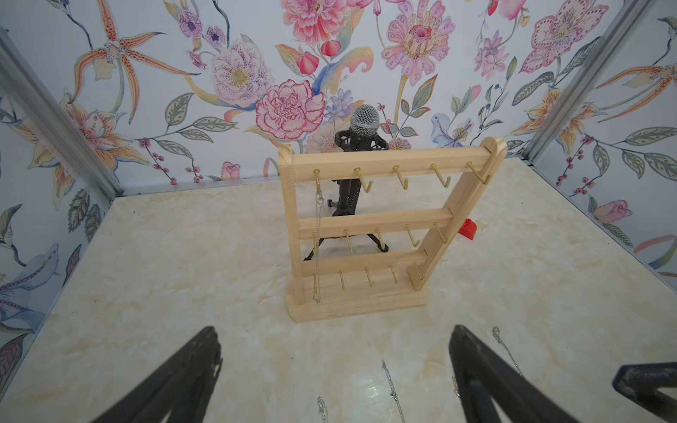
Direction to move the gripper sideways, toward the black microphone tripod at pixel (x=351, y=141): right.
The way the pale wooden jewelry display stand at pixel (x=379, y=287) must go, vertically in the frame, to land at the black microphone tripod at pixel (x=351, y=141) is up.
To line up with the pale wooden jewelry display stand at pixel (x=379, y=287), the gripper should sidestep right.
